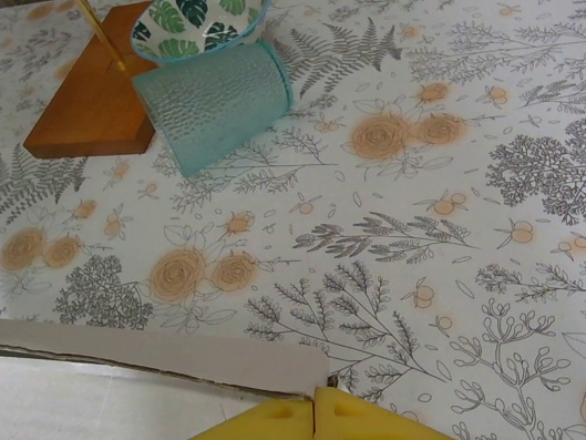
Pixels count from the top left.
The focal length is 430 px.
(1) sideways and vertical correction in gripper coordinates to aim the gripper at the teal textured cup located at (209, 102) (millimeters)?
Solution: In the gripper's frame, pointing the fingers straight at the teal textured cup located at (209, 102) calls for a shift of 65 millimeters to the left and 39 millimeters up.
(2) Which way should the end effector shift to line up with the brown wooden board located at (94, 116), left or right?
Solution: From what I can see, left.
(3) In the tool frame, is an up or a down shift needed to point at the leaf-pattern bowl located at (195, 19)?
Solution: To aim directly at the leaf-pattern bowl located at (195, 19), the end effector must shift, in its own frame, up.
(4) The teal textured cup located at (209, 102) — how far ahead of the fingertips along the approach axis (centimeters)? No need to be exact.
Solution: About 23 centimeters, forward only.
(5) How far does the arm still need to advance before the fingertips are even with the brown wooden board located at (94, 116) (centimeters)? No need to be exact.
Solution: The brown wooden board located at (94, 116) is 33 centimeters ahead.
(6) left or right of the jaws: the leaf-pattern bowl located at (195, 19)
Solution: Left for the leaf-pattern bowl located at (195, 19).
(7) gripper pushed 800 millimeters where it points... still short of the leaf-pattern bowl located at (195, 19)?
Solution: nope
